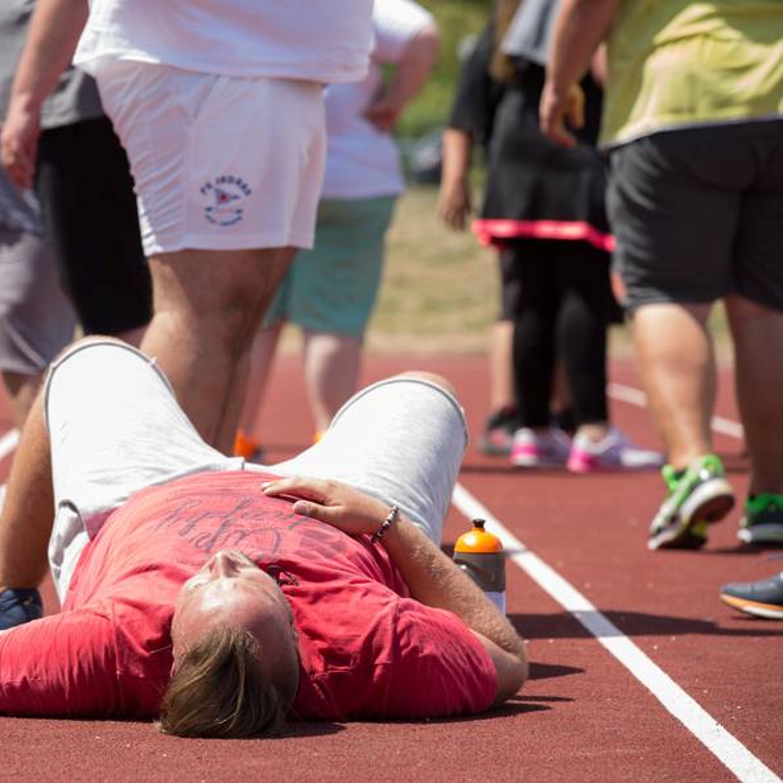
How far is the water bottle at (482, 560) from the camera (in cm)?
944.2
